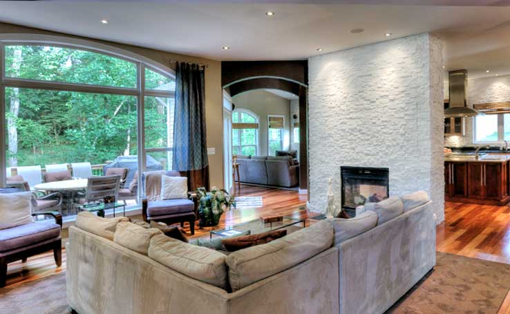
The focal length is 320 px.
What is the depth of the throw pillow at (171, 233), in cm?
234.8
